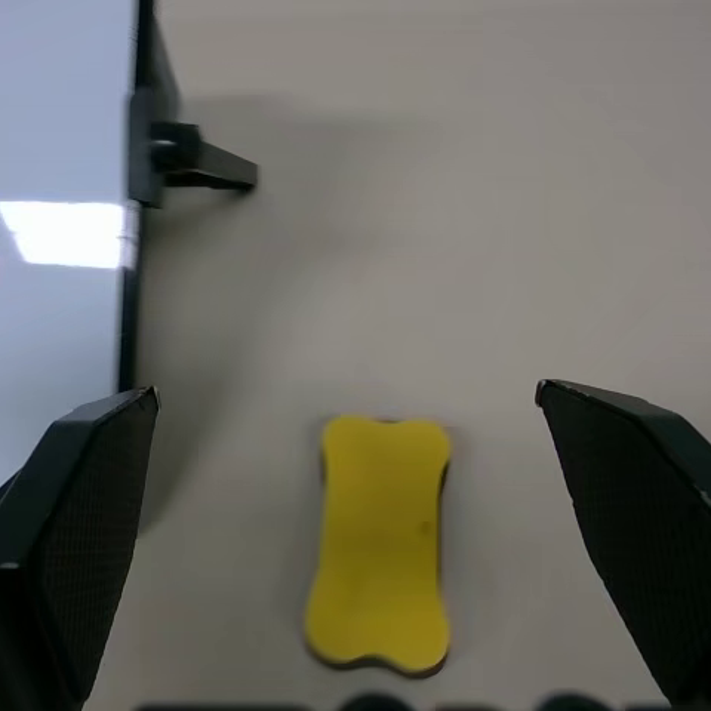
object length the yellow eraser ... 7.1 centimeters
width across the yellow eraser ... 3.5 centimeters
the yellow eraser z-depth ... 17.5 centimeters
